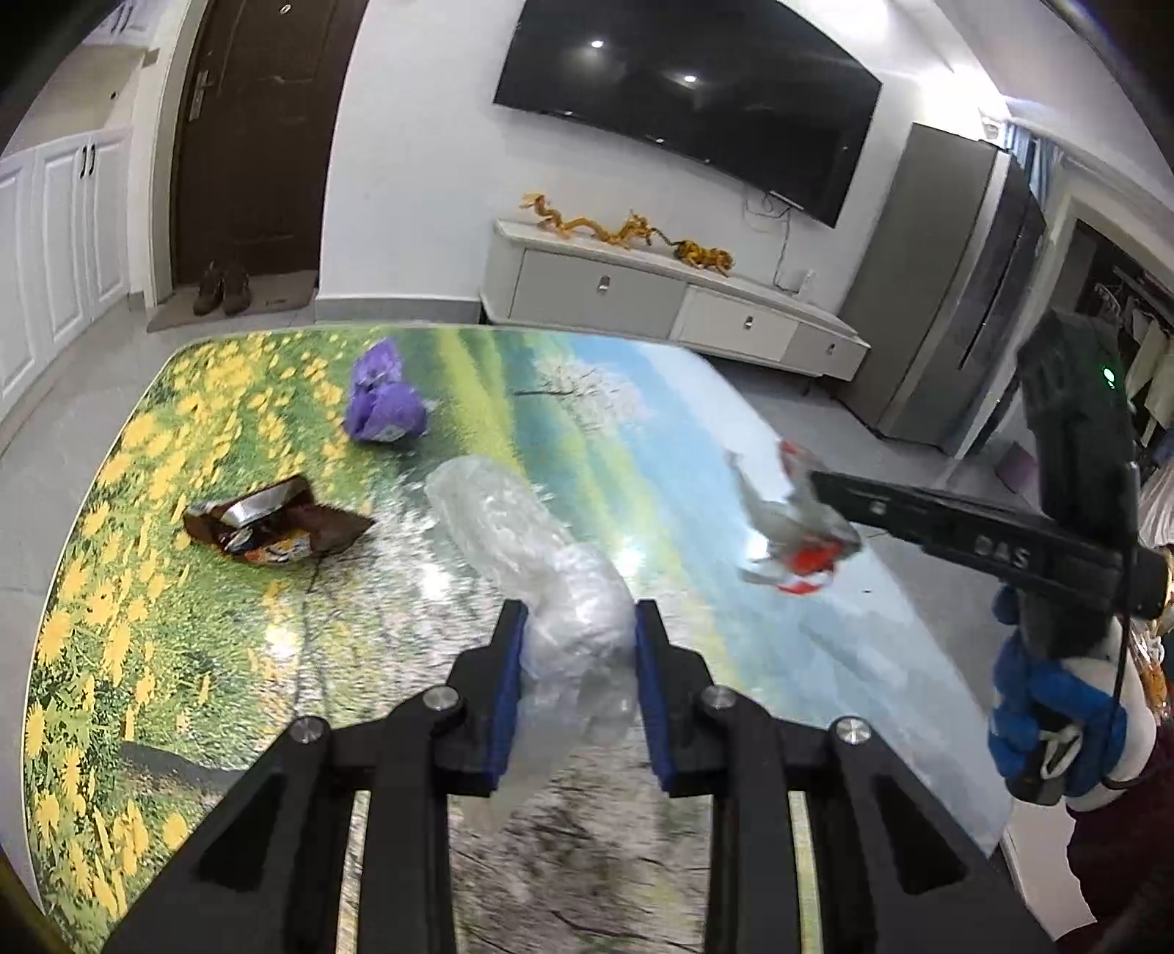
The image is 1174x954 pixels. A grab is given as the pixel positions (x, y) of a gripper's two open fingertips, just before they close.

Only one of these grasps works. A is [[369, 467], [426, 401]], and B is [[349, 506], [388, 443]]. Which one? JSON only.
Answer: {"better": "A", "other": "finger_hits_object"}

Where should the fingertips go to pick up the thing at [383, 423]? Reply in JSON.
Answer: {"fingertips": [[331, 423], [442, 432]]}

